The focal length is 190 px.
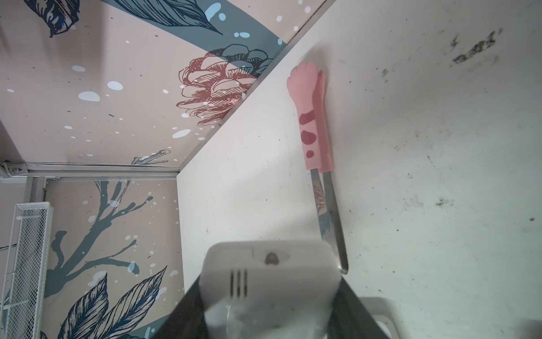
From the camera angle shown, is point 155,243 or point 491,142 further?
point 155,243

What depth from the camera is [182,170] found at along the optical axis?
2.187ft

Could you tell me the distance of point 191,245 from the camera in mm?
591

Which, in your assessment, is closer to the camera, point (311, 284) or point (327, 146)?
point (311, 284)

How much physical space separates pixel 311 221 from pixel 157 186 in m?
0.675

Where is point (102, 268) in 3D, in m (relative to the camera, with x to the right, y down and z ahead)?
(-0.503, 0.286, 0.571)

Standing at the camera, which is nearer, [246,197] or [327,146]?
[327,146]

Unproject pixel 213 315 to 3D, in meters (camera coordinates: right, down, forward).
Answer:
(-0.021, 0.052, 0.071)

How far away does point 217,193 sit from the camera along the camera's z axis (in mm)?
467

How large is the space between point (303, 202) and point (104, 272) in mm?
673

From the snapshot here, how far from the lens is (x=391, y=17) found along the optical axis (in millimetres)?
190

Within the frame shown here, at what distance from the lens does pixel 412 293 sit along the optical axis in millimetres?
172

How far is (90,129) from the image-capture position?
0.454 meters

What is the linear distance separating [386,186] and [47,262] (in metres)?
0.810

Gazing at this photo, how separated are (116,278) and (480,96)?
85.4cm

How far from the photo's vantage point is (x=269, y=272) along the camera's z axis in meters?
0.068

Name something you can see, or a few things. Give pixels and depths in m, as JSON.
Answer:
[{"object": "raised white remote", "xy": [270, 275], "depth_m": 0.068}]

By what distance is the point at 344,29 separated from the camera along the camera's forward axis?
22.6 centimetres
